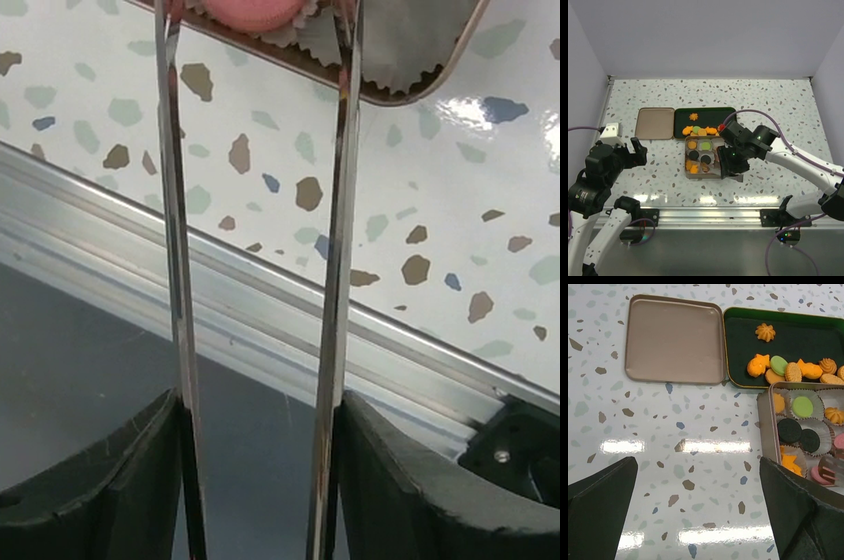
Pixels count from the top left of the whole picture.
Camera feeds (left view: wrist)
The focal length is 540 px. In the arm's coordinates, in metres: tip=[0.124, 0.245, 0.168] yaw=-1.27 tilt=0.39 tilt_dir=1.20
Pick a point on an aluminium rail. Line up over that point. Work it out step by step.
Aluminium rail: at (269, 295)
Going straight down, the gripper lands at: (360, 191)
Offset right in the image: about -0.049 m
Offset up in the image: about -0.073 m
Image right, in the arm's axes = (cos(yaw), sin(yaw)) = (cos(-1.27), sin(-1.27)) = (0.296, -0.955)
Image up, in the arm's axes = (-sin(yaw), cos(yaw)) = (0.955, 0.296)
Move = offset right * image right + offset up * image up = -0.049 * (0.296, -0.955) + (-0.073) * (0.955, 0.296) = (-0.084, 0.025) m
Target = tip + move = (0.124, 0.245) + (-0.084, 0.025) = (0.040, 0.270) m
Length of the move = sqrt((-0.084)^2 + 0.025^2) = 0.088 m
Already lined up (within 0.02 m)? 0.088 >= 0.02, so no
